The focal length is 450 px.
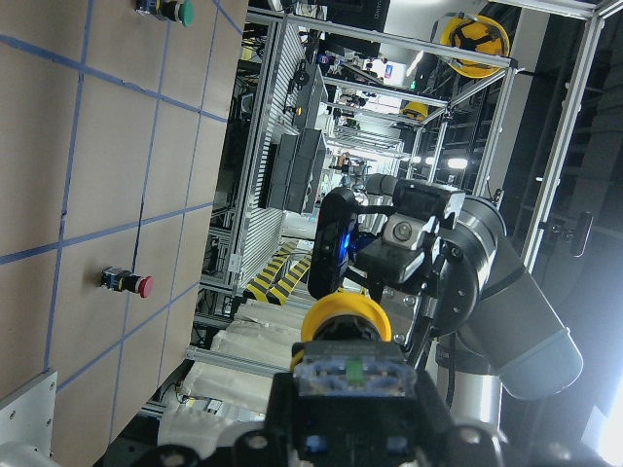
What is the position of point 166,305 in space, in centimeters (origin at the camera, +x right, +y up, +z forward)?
(-37.3, -17.9, 114.4)

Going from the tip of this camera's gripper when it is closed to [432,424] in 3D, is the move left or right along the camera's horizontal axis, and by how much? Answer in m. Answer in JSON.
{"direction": "right", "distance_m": 0.018}

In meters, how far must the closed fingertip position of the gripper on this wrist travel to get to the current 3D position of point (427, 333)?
0.125

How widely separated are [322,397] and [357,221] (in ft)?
0.725

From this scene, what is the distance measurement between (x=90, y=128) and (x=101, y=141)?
37mm

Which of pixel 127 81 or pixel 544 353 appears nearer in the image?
pixel 544 353

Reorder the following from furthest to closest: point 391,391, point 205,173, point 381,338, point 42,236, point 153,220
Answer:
1. point 205,173
2. point 153,220
3. point 42,236
4. point 381,338
5. point 391,391

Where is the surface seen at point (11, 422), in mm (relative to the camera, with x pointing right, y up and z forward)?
(-397, -246, 588)

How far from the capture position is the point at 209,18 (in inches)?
39.40

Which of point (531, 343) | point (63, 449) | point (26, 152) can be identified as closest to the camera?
point (531, 343)

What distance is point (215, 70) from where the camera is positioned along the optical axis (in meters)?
1.109

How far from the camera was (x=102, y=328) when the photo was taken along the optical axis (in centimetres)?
81.6

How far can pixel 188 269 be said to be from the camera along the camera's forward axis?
1.255m

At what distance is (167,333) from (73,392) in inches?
17.05

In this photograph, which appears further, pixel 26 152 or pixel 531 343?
pixel 26 152

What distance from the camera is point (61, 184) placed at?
0.607 m

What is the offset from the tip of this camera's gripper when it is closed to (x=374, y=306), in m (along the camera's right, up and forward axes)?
(0.013, 0.028, 0.028)

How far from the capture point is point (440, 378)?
0.517m

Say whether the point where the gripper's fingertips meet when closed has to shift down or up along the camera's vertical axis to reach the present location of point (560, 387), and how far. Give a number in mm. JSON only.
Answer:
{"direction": "down", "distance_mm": 79}

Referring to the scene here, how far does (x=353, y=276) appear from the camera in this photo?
1.139 feet

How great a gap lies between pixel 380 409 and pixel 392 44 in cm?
157.7

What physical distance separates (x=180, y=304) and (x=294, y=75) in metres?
1.252

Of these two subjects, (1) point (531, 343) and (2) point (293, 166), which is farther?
(2) point (293, 166)

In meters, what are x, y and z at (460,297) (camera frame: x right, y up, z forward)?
(0.094, -0.040, 0.289)

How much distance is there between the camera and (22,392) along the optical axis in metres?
0.606

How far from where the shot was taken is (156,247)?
985 mm

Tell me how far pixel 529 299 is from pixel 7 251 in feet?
1.868
